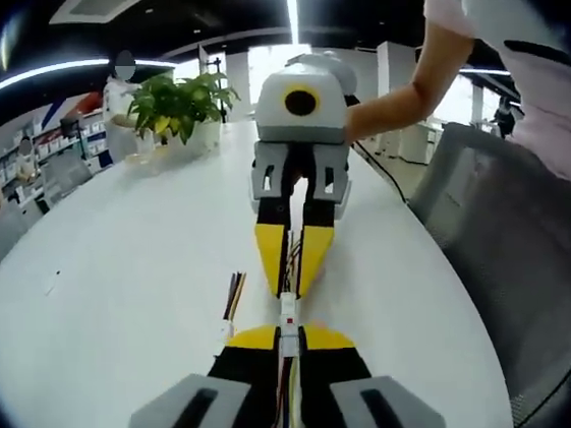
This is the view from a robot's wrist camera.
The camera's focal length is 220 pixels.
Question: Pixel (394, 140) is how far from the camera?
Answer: 153.8 in

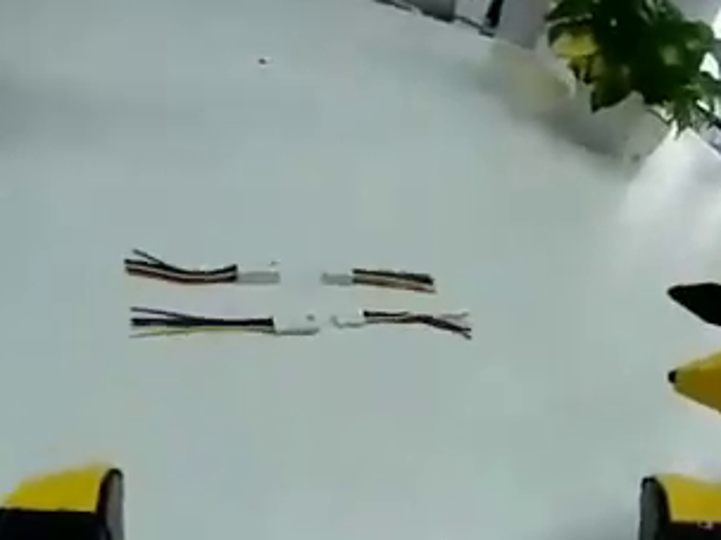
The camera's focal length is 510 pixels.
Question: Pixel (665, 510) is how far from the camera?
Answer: 3.2 in

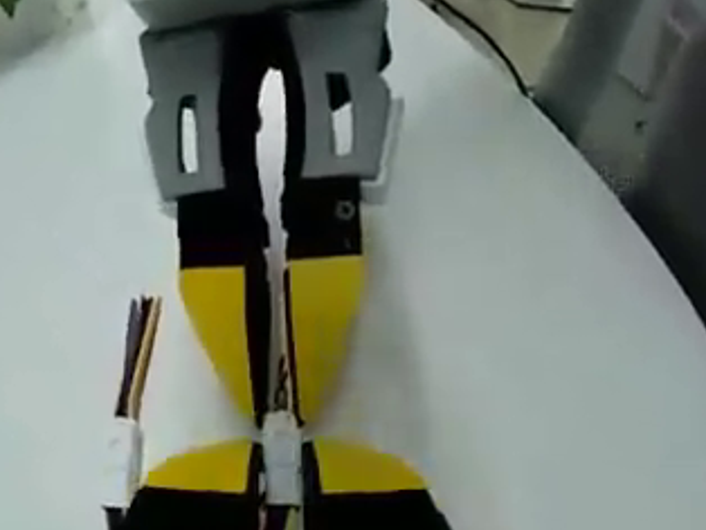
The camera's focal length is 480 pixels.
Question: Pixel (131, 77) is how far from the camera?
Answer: 14.9 in

